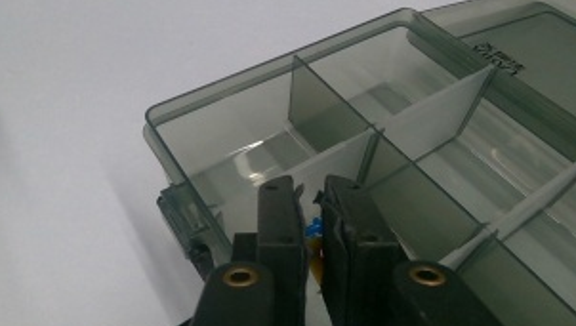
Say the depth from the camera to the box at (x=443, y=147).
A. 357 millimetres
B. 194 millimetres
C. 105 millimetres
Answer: B
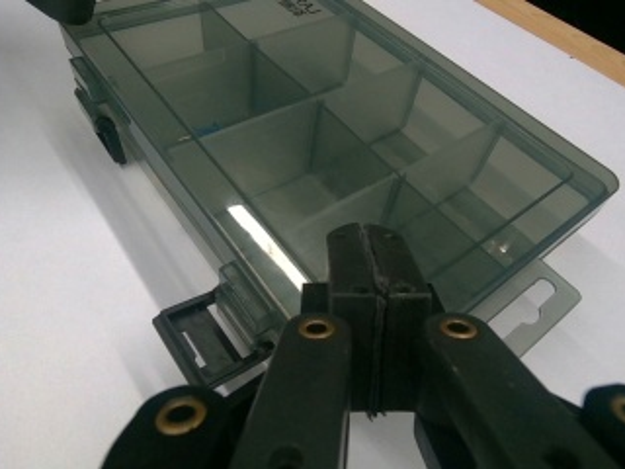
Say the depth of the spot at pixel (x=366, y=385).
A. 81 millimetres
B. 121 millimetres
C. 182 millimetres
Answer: A
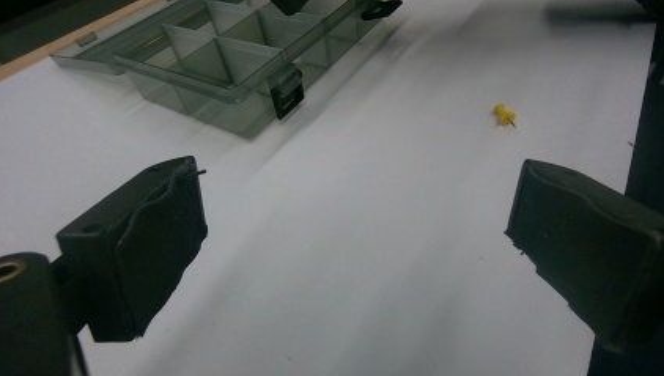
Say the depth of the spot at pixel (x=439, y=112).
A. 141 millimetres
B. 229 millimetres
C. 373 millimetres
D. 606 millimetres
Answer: B
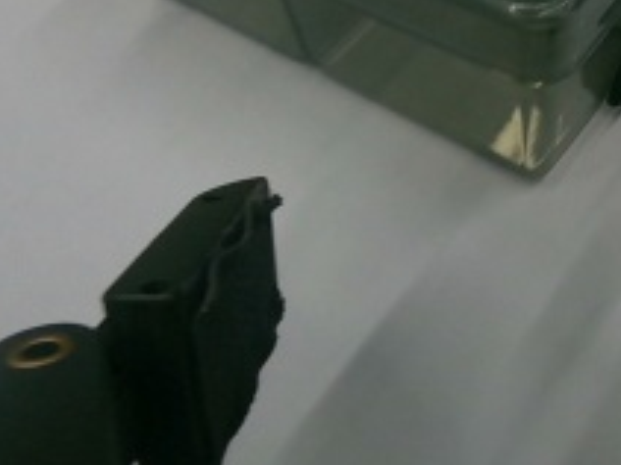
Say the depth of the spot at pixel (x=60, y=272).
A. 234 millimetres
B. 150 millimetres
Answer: B
